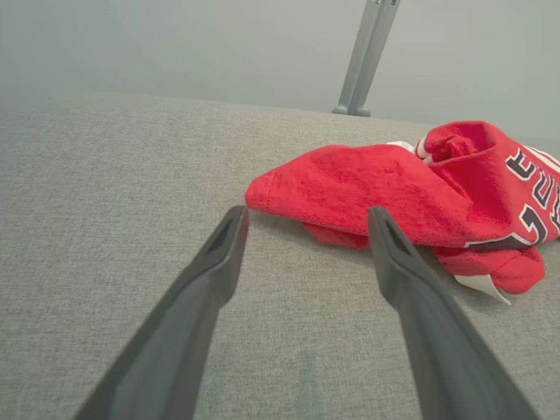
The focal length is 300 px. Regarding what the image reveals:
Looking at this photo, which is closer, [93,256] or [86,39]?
[93,256]

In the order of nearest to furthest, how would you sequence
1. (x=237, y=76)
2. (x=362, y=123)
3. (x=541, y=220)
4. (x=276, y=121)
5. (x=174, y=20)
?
(x=541, y=220), (x=276, y=121), (x=362, y=123), (x=174, y=20), (x=237, y=76)

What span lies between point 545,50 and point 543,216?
0.702 metres

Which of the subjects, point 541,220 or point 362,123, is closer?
point 541,220

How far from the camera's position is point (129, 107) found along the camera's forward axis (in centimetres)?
31.0

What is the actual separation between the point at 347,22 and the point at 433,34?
195 millimetres

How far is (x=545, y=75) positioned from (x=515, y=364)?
83.6 centimetres

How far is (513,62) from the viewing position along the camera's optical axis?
0.635 m

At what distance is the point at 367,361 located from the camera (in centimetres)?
16.5

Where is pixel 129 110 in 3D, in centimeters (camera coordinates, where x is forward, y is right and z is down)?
(30.4, -15.3, -10.2)

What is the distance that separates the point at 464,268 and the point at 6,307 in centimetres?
27.1

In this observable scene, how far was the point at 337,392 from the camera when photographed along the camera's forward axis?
0.505ft

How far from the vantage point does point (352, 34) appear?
1.861ft

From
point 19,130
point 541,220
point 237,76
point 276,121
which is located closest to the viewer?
point 541,220

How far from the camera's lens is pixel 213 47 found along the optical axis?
0.562 metres

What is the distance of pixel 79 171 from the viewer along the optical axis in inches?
9.08

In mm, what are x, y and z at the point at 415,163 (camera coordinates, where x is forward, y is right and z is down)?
(192, 91, -32)

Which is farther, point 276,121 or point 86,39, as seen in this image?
point 86,39

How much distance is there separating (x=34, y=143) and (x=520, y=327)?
15.60 inches

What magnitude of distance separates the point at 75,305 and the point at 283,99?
0.582 metres

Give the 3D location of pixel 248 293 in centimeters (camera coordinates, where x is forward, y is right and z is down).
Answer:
(18.2, -1.9, 5.1)

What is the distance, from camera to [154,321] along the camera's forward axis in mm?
69

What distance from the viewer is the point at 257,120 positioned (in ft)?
1.089
